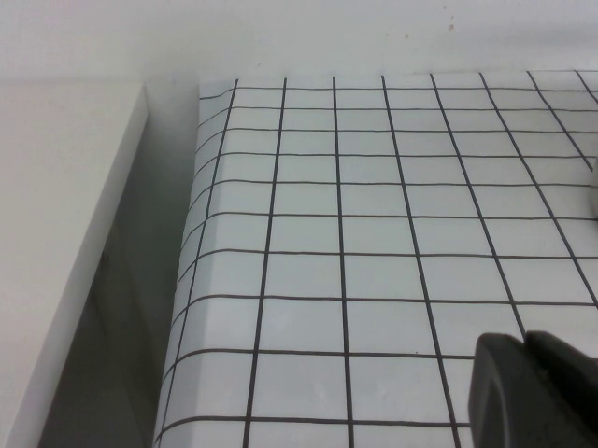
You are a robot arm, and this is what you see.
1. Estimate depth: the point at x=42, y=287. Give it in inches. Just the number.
13.4
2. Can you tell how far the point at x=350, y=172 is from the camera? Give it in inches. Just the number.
17.0
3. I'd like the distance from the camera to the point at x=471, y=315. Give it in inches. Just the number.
12.7
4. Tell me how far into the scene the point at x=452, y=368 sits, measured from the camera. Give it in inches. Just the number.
11.6
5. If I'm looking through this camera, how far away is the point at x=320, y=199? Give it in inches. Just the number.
16.0
